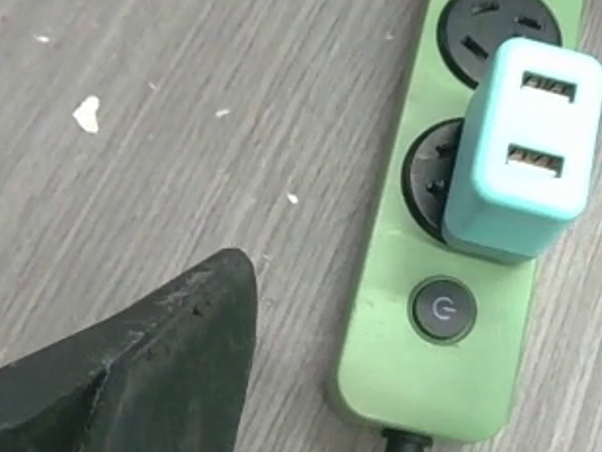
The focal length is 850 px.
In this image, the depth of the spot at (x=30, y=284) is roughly 24.2 cm.
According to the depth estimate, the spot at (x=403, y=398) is 20.8 cm from the camera.
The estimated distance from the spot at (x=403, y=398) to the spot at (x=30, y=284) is 10.5 cm.
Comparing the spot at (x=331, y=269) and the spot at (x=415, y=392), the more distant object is the spot at (x=331, y=269).
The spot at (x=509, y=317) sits 21.4 cm from the camera.
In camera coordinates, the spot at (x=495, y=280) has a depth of 21.6 cm.
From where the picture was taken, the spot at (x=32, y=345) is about 23.9 cm away.
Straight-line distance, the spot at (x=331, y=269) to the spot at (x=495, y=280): 5.1 cm.
